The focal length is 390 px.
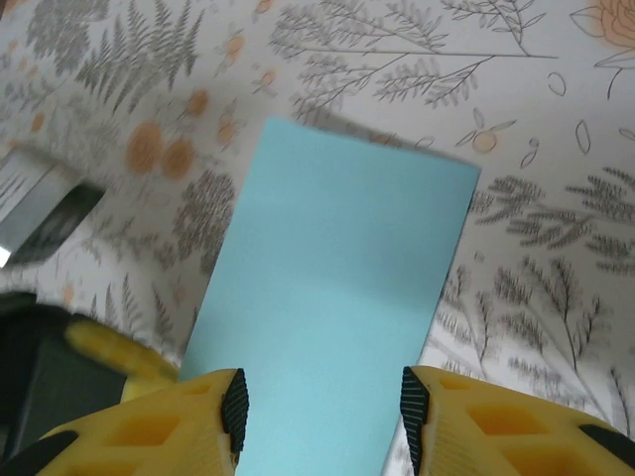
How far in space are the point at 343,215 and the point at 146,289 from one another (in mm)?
154

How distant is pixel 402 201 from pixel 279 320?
3.05 inches

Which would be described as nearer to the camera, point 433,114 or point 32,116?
point 433,114

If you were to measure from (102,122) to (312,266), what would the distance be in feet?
0.81

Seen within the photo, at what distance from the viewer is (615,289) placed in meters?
0.13

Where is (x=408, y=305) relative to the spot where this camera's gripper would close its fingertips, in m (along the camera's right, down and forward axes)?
(0.036, -0.006, 0.073)

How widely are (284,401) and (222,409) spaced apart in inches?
4.20

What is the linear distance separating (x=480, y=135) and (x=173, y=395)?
151mm

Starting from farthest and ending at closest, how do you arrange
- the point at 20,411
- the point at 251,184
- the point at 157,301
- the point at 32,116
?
1. the point at 32,116
2. the point at 157,301
3. the point at 251,184
4. the point at 20,411

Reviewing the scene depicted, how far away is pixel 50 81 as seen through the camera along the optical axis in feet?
1.22

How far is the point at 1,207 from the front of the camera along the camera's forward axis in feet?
0.44

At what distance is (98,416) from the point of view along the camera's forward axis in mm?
68

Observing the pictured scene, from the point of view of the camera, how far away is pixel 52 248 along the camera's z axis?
0.523 feet

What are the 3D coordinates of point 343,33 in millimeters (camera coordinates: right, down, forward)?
(13, -110, 208)

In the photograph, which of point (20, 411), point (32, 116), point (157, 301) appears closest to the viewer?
point (20, 411)

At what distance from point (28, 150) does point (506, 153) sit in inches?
7.24

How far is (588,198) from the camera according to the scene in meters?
0.14

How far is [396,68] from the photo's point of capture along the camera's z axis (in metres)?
0.19

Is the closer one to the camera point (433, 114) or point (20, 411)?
point (20, 411)

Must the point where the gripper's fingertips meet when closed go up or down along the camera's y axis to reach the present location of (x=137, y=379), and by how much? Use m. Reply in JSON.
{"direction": "down", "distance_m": 0.020}

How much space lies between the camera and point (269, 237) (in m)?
0.18

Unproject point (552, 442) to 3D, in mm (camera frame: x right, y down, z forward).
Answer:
(35, 31, 58)

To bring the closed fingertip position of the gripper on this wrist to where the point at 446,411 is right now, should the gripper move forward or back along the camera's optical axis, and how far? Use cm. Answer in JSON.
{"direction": "back", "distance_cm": 2.6}

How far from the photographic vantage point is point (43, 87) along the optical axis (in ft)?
1.24

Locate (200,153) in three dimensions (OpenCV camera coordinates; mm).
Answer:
(-77, -54, 249)

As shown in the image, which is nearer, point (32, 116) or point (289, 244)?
point (289, 244)

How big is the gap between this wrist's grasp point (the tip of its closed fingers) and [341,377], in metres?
0.08
